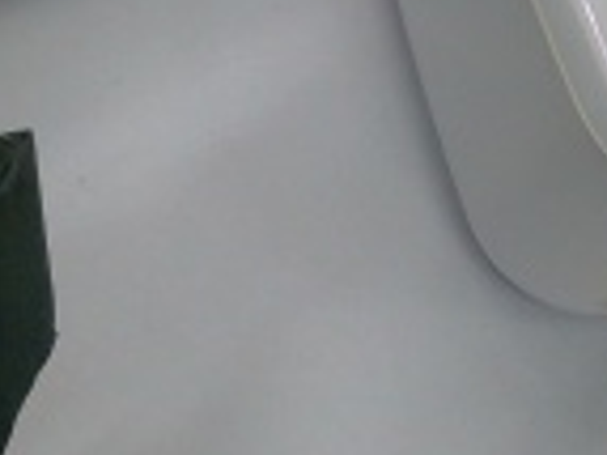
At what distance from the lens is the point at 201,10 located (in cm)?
20.7

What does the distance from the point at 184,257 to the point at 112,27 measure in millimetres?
55

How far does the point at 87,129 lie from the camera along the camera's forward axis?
0.187 metres

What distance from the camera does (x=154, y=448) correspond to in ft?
0.539

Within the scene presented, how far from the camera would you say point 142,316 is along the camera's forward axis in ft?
0.570

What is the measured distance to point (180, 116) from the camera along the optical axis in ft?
0.636

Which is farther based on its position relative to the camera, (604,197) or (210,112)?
(210,112)

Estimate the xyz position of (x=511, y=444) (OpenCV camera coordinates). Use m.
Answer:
(0.041, 0.043, 0.184)

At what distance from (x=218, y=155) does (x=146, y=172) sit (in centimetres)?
1.6

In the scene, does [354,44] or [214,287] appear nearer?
[214,287]

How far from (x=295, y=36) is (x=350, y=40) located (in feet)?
0.044

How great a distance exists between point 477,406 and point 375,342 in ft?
0.079

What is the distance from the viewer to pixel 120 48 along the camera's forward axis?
197 millimetres

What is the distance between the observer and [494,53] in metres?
0.183

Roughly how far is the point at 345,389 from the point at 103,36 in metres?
0.090

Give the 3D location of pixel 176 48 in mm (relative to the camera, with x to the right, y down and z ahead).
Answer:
(-28, -39, 201)

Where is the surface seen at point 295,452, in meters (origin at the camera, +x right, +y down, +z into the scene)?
(-0.002, 0.042, 0.171)

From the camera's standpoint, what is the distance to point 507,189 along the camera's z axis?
0.188m

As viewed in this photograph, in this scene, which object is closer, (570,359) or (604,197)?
(604,197)

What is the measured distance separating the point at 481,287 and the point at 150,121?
0.078 meters

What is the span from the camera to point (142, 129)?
0.190 metres
